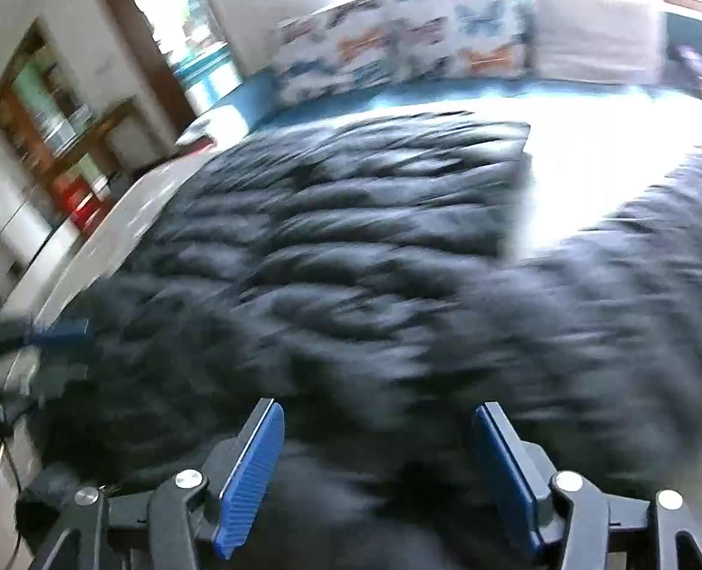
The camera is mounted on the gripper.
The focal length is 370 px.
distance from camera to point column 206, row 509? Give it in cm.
6.6 centimeters.
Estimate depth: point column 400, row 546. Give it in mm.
120 millimeters.
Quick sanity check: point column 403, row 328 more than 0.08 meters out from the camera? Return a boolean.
True
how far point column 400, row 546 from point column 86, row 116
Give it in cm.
288.5 centimeters.
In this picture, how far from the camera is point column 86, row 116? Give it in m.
1.899 meters.
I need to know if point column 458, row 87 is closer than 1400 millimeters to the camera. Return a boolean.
True
